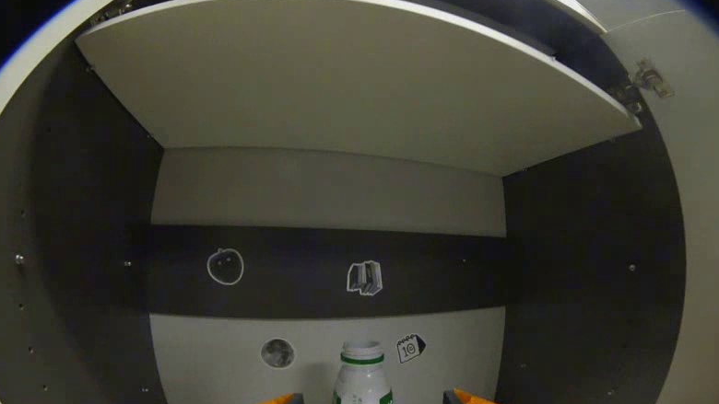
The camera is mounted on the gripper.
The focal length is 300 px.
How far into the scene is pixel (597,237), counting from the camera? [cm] 24.4 cm
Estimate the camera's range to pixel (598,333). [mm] 209 mm
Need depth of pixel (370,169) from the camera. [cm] 37.3 cm
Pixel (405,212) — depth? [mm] 370 mm
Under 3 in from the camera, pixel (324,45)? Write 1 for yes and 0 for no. 0
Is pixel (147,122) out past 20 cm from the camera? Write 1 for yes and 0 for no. 1
